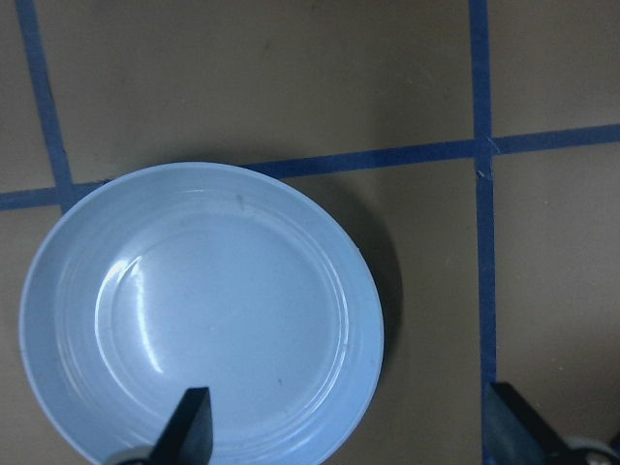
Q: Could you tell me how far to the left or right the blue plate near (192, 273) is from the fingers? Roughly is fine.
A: left by 8 cm
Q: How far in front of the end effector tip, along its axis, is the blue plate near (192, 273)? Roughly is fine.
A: 10 cm
